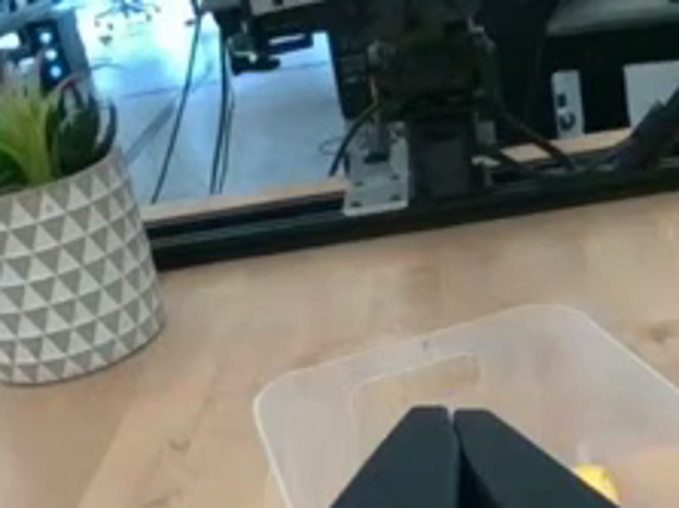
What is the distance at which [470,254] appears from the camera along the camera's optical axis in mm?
674

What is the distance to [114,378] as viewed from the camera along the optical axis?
596 millimetres

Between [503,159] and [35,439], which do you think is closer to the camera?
[35,439]

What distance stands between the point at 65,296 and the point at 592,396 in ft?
1.071

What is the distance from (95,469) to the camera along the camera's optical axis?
50.3cm

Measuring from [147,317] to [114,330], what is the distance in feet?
0.096

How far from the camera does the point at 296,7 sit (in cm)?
55.0

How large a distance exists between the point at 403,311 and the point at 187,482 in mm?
188

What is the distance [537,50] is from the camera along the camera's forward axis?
1045 millimetres

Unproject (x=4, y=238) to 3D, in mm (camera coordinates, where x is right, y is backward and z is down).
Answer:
(-191, -571, -8)

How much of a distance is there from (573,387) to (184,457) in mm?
204

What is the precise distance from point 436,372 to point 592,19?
2.321 feet

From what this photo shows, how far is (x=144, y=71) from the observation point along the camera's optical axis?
4562 mm

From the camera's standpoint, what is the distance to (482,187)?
2.414 feet

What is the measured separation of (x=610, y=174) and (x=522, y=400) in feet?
1.119

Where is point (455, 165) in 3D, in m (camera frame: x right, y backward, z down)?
(0.086, -0.732, -0.065)

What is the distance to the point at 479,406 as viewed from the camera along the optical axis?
42.2 centimetres

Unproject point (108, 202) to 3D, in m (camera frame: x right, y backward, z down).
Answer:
(-0.138, -0.598, -0.031)

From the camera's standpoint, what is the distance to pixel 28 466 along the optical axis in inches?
20.44
